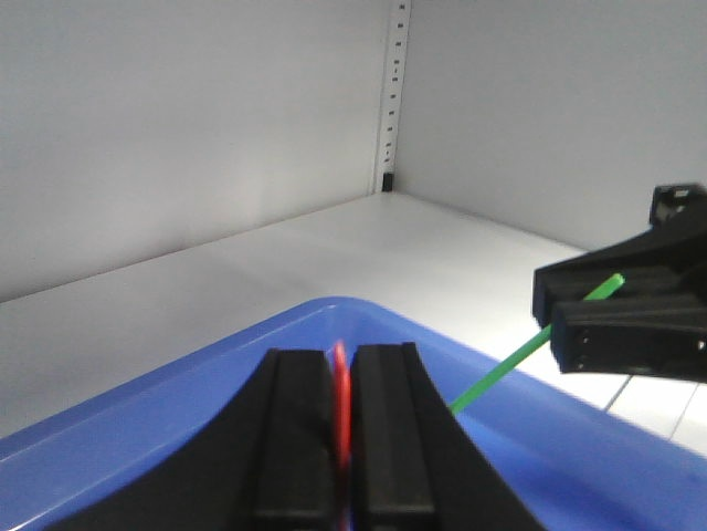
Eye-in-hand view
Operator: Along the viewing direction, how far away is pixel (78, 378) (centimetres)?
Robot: 32.2 cm
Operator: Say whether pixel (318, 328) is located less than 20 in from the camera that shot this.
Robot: yes
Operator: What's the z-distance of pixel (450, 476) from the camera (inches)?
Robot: 2.9 in
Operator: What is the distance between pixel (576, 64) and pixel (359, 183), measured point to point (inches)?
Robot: 10.5 in
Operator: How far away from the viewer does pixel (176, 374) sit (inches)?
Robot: 11.2 in
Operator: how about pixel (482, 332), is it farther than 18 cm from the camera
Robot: yes
